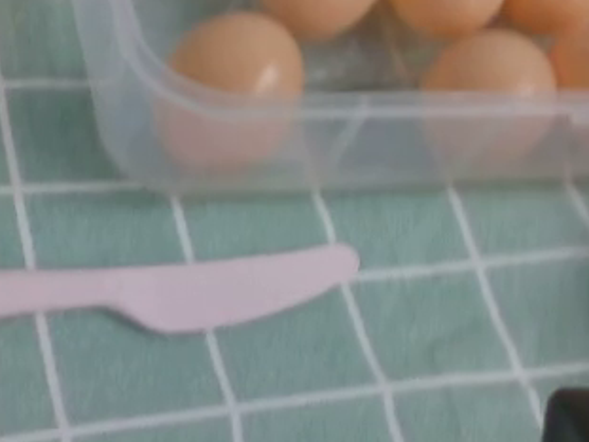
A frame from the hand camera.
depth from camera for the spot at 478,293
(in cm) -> 36.7
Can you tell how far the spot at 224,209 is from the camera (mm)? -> 345
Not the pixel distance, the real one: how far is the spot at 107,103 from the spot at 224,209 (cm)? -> 5.6
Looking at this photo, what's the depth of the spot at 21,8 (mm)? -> 362
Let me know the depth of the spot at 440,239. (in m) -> 0.370
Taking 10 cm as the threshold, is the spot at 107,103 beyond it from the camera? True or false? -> True.
